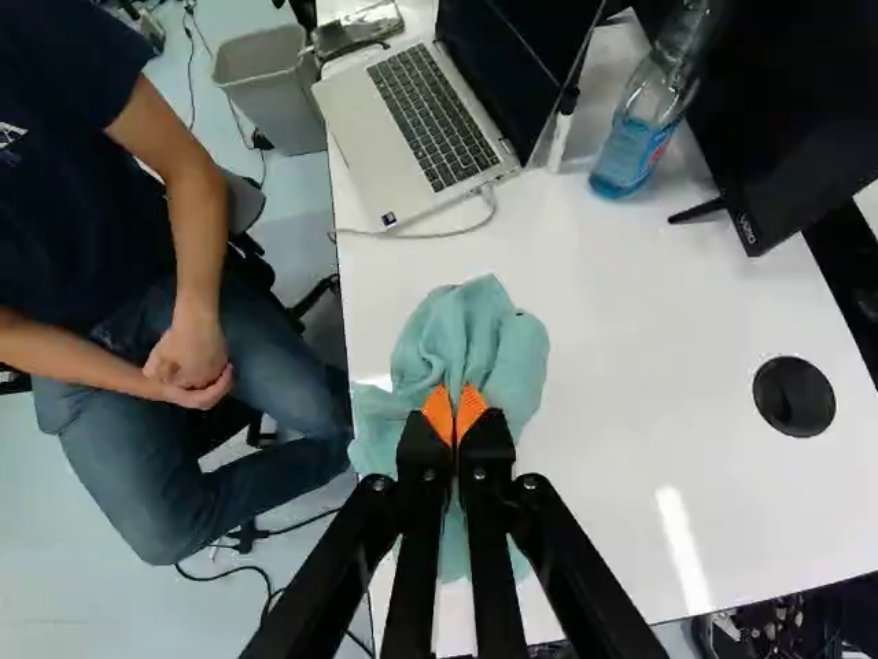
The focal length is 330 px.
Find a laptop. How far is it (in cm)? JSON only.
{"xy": [443, 116], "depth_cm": 49.3}
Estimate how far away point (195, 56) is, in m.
1.78
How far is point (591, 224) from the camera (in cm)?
44.0
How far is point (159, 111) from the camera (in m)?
0.42
